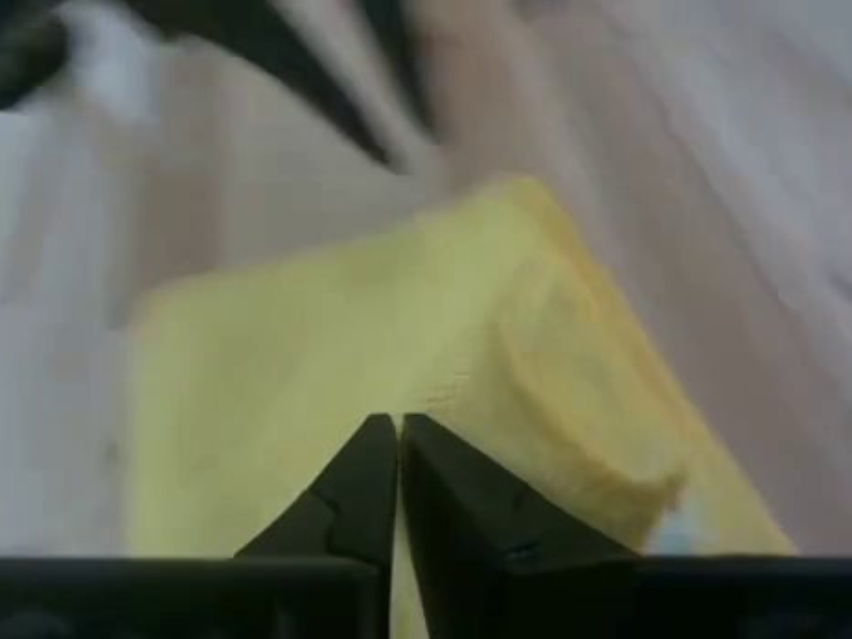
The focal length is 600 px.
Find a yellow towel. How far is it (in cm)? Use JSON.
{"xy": [457, 319], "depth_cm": 18.0}
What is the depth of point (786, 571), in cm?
3.5
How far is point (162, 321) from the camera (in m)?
0.215
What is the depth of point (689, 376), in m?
0.154
